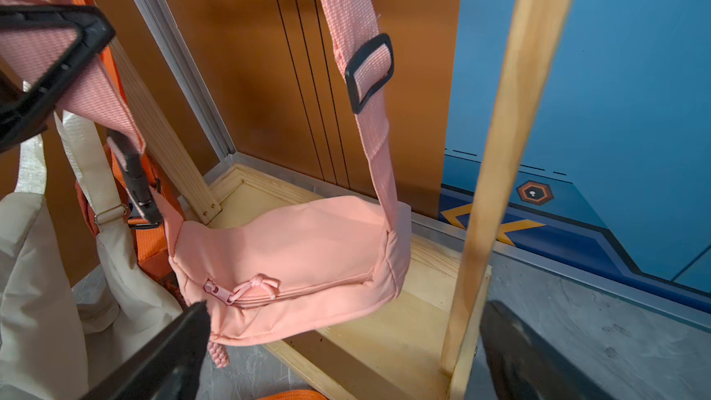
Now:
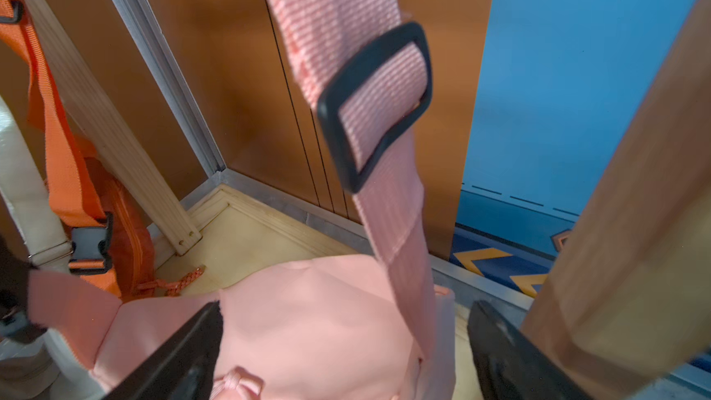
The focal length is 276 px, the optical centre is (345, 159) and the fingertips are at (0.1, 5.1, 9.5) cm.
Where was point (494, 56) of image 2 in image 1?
[464, 42]
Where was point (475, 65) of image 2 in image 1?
[450, 50]
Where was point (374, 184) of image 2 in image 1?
[365, 113]
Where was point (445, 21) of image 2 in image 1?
[425, 15]
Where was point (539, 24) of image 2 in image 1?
[496, 14]
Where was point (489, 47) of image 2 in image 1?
[461, 35]
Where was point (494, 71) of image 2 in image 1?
[465, 54]
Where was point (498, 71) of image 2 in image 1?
[468, 54]
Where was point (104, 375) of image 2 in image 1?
[179, 262]
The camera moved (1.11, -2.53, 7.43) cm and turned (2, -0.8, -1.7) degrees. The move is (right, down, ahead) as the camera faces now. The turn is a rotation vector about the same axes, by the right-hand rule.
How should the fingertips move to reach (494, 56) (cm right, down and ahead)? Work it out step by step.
Same point in image 1: (464, 42)
Lens distortion: small
Corrected for the turn = (464, 42) rotated by (-2, 0.8, 1.7) degrees = (470, 56)
Shift in x = 470 − 494 = -24 px
Pixels from centre = 470 − 345 = 125 px
Depth = (focal length × move right − pixels from centre × move ahead) / shift = (276 × 1.11 − 125 × 7.43) / (-24) = (306.36 − 928.75) / (-24) = -622.39 / (-24) = 25.9 cm
Right of the camera ≈ 13.9 cm
Down from the camera ≈ -9.0 cm
From the fingertips = (right, down, depth) − fingertips = (13.9, -9.0, 25.9) − (0.1, 5.1, 9.5) = (13.8, -14.1, 16.4) cm
If I closed now, would that point be between the fingertips? no
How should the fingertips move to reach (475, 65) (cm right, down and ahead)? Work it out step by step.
Same point in image 1: (450, 50)
Lens distortion: small
Corrected for the turn = (450, 50) rotated by (-2, 0.8, 1.7) degrees = (456, 64)
Shift in x = 456 − 475 = -19 px
Pixels from centre = 456 − 345 = 111 px
Depth = (focal length × move right − pixels from centre × move ahead) / shift = (276 × 1.11 − 111 × 7.43) / (-19) = (306.36 − 824.73) / (-19) = -518.37 / (-19) = 27.3 cm
Right of the camera ≈ 12.8 cm
Down from the camera ≈ -8.6 cm
From the fingertips = (right, down, depth) − fingertips = (12.8, -8.6, 27.3) − (0.1, 5.1, 9.5) = (12.7, -13.7, 17.8) cm
If I closed now, would that point be between the fingertips? no
